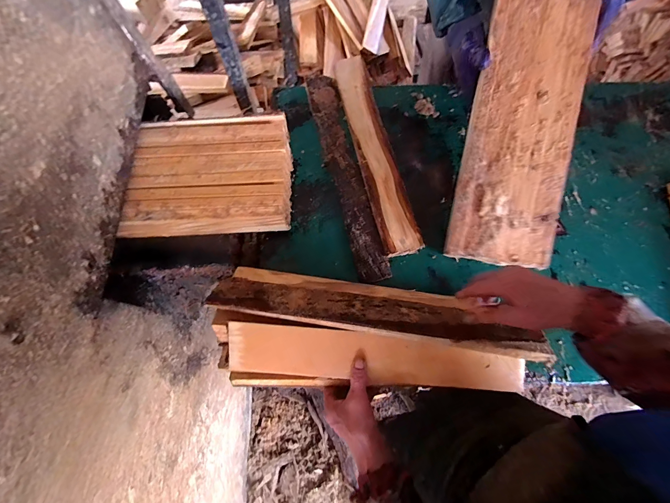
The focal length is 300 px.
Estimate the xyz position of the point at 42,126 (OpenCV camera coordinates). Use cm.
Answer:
(-35.5, -15.2, 36.6)

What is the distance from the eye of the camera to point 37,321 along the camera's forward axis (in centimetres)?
35.1

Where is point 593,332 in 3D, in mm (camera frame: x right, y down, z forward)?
(280, 88, 328)

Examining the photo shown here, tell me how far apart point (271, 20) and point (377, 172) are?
117.9 cm

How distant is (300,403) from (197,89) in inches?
47.51

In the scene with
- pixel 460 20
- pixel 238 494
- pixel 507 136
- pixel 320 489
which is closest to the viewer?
pixel 507 136

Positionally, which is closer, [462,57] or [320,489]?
[462,57]

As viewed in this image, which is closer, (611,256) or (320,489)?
(611,256)

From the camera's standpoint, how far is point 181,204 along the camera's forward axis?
1.722 ft

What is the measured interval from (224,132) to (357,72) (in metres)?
0.36

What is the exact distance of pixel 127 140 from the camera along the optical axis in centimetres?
51.6

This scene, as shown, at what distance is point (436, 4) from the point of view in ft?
1.83

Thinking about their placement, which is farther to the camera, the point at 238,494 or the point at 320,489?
the point at 320,489

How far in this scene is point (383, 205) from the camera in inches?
23.56

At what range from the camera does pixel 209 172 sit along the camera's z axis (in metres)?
0.54

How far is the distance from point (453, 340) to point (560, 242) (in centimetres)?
33.2

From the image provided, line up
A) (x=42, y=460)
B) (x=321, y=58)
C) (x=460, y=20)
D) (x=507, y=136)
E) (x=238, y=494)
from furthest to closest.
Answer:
1. (x=321, y=58)
2. (x=238, y=494)
3. (x=460, y=20)
4. (x=507, y=136)
5. (x=42, y=460)

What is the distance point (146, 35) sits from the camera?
1.26 meters

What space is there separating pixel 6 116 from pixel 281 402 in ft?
3.80

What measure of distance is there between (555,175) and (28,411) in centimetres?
77.8

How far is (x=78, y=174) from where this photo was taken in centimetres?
41.5

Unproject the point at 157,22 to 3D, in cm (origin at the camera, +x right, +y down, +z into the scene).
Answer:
(-74.4, -96.1, 127.0)

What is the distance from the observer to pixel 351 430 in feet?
1.35
